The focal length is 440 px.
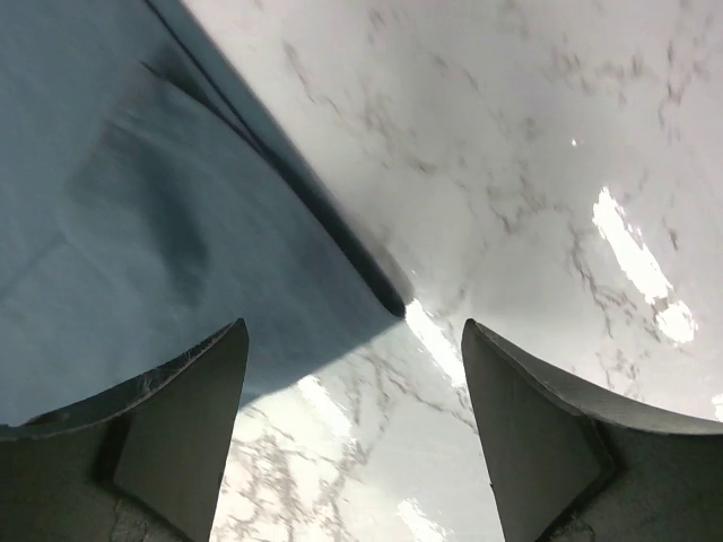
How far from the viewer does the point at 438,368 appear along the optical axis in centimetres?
17.3

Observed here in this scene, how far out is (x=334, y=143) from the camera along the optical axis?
6.10 inches

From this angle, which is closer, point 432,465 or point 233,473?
point 432,465

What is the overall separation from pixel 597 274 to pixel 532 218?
0.028 m

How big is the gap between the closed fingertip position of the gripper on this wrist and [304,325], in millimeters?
42

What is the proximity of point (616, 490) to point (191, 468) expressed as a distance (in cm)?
8.4

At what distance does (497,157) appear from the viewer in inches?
5.52

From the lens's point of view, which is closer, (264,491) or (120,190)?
(120,190)

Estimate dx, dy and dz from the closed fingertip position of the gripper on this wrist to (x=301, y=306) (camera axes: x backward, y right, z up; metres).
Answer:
(-0.033, -0.022, 0.007)

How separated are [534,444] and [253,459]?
0.175 m

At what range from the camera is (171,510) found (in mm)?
88

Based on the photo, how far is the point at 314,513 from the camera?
226 mm

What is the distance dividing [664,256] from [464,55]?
0.286 ft

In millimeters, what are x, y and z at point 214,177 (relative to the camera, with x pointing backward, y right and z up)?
(-173, -57, 37)

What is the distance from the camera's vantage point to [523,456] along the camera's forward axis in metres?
0.095

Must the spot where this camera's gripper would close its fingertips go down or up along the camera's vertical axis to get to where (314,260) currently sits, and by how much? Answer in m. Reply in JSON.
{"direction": "up", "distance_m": 0.025}

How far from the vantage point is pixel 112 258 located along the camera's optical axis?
0.646 feet

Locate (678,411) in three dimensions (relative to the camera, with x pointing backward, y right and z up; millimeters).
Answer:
(-150, 110, -48)

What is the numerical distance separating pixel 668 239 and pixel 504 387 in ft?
0.245

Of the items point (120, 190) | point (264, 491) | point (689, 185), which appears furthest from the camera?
point (264, 491)

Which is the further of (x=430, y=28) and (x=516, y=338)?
(x=516, y=338)

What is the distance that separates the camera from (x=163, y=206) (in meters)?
0.181

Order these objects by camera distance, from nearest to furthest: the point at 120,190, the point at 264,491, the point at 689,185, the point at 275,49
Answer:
the point at 689,185, the point at 275,49, the point at 120,190, the point at 264,491

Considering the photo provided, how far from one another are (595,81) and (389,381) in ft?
0.419

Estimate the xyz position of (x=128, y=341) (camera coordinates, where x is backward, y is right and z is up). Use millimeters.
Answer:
(-223, -118, -35)

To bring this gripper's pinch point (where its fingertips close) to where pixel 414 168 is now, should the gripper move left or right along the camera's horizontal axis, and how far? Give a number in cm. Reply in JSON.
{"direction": "right", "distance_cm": 2.0}

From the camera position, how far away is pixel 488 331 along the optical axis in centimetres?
13.2
